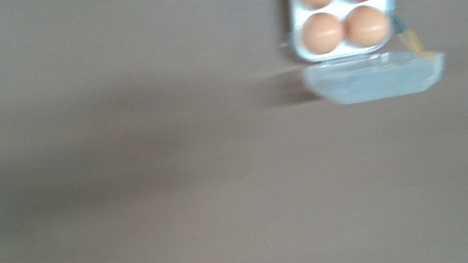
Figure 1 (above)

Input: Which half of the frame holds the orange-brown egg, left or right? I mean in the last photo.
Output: right
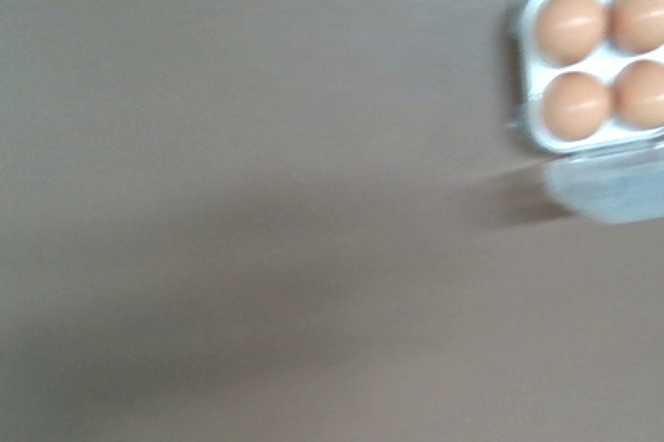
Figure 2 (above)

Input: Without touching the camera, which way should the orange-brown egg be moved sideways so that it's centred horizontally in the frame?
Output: left
